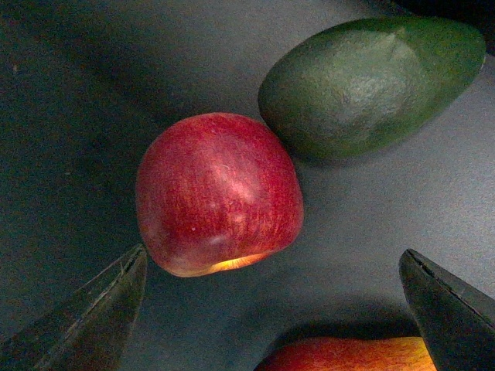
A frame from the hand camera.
Q: What's the sideways correction so the jaws line up with the green avocado at 371,77? Answer in centimeters. Round it. Reply in plain English.
A: For the green avocado at 371,77: 4 cm to the right.
Q: remaining end effector advance to the green avocado at 371,77? Answer in centimeters. Round it. Reply in plain English.
A: 5 cm forward.
